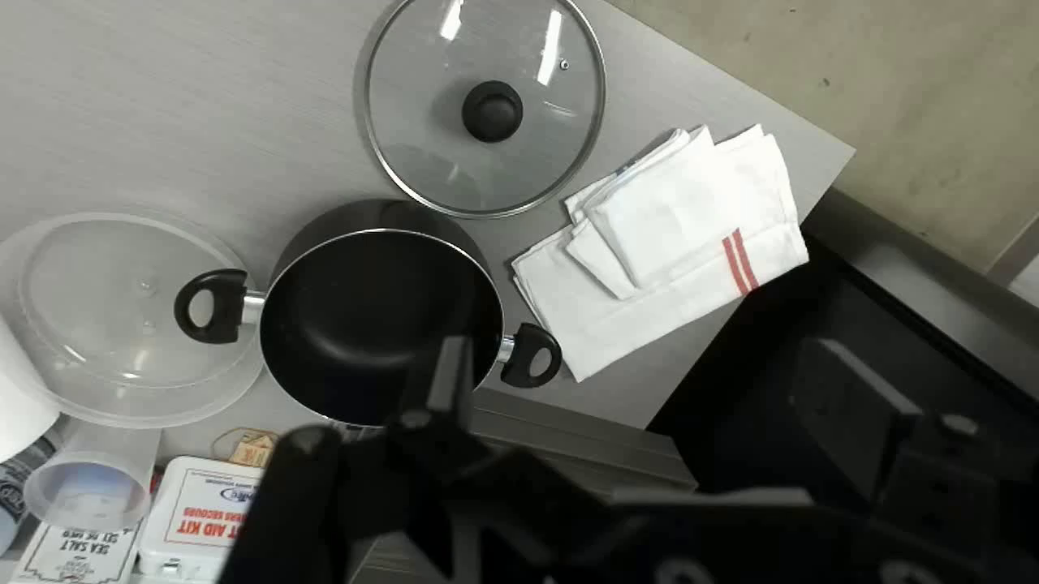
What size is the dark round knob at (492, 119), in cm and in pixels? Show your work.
Physical size ≈ 5.5 cm
Opposite edges: (492, 81), (492, 142)
Size in the image = 142 - 81 = 61 px
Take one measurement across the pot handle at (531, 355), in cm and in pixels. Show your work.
Physical size ≈ 5.8 cm
Opposite edges: (510, 353), (562, 360)
Size in the image = √((562 - 510)² + (360 - 353)²) = 52 px
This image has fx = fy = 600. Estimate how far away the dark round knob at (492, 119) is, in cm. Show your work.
Distance from the camera = focal length · physical size / size in the image = 600 · 5.5 / 61 = 54.1 cm
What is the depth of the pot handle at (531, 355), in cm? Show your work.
Distance from the camera = focal length · physical size / size in the image = 600 · 5.8 / 52 = 66.9 cm
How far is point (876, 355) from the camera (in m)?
0.645
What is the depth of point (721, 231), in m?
0.701
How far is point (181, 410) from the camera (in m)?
0.686
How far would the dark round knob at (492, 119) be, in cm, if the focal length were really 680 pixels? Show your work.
Distance from the camera = focal length · physical size / size in the image = 680 · 5.5 / 61 = 61.3 cm
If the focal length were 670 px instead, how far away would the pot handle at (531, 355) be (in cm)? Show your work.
Distance from the camera = focal length · physical size / size in the image = 670 · 5.8 / 52 = 74.7 cm
